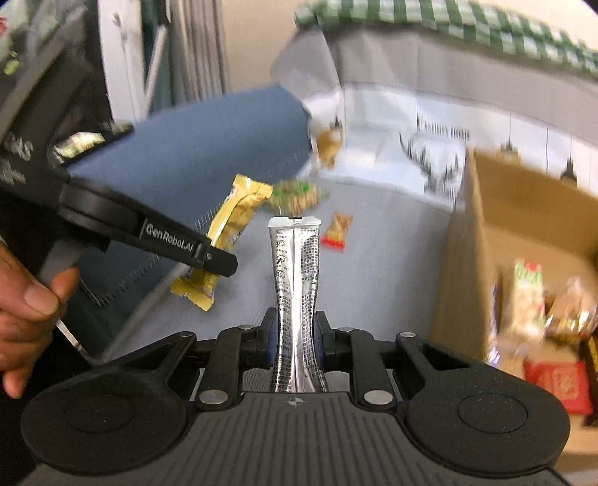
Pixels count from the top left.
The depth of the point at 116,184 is 0.23 m.
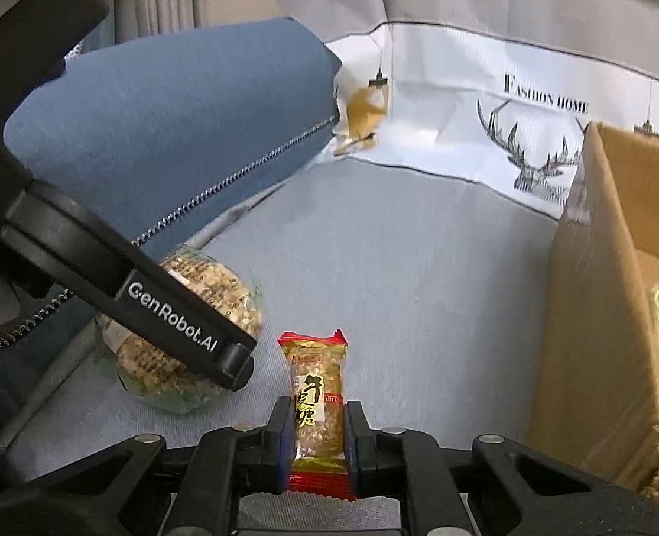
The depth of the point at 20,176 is 0.10 m.
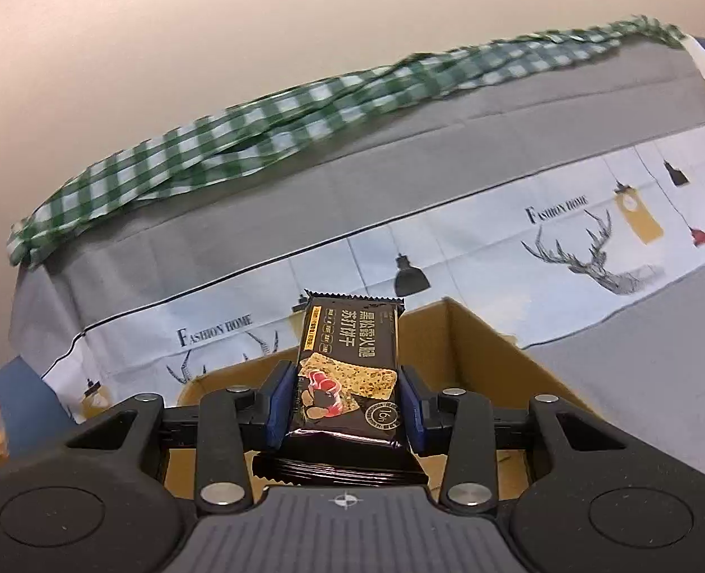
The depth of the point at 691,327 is 0.39 m.
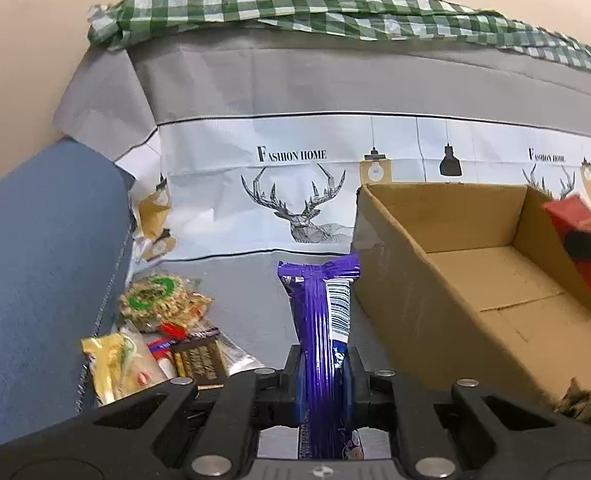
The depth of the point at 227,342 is 0.37 m.
